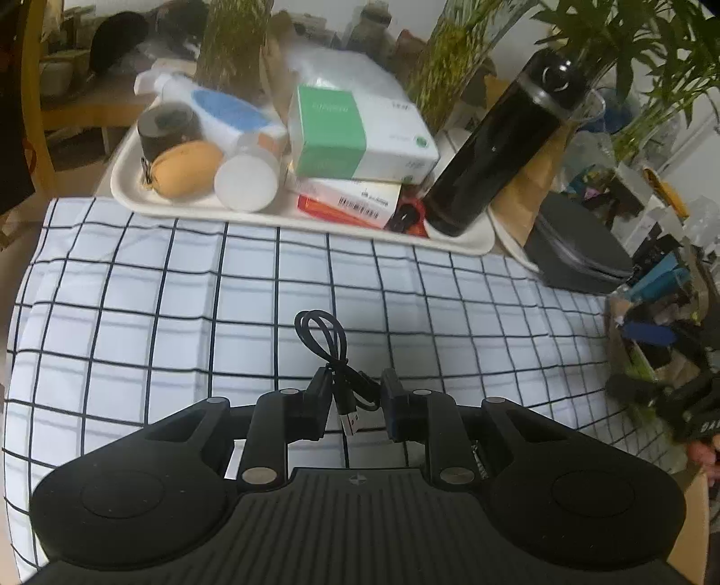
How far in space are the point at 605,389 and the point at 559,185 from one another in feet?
1.250

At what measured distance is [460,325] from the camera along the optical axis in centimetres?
31.7

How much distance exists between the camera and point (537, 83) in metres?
0.216

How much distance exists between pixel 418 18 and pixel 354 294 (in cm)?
75.7

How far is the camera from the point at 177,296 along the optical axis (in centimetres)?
22.5

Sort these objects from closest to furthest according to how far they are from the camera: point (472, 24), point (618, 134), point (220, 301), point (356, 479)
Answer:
1. point (356, 479)
2. point (220, 301)
3. point (472, 24)
4. point (618, 134)

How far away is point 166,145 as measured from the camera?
0.812 feet

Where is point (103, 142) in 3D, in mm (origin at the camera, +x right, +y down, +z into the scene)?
(-530, -328, 489)

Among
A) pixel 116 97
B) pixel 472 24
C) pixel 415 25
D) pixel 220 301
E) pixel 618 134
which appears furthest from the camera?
pixel 415 25

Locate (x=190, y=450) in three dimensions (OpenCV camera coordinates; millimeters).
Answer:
(-38, 34, 64)

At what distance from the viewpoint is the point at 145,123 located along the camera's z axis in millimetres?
237

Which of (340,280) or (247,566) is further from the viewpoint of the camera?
(340,280)

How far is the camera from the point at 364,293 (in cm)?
29.1

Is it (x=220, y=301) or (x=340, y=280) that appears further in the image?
(x=340, y=280)

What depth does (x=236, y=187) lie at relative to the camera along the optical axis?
248 millimetres

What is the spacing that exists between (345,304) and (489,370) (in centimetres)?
15.5

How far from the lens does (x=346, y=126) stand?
265 millimetres

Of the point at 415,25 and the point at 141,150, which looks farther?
the point at 415,25

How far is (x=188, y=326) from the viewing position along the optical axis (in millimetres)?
219

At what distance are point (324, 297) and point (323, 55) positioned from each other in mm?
312

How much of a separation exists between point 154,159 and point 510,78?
97.7cm

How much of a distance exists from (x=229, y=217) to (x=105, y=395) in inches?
6.90

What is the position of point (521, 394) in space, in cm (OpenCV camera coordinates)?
(16.6, 9.6, 30.1)
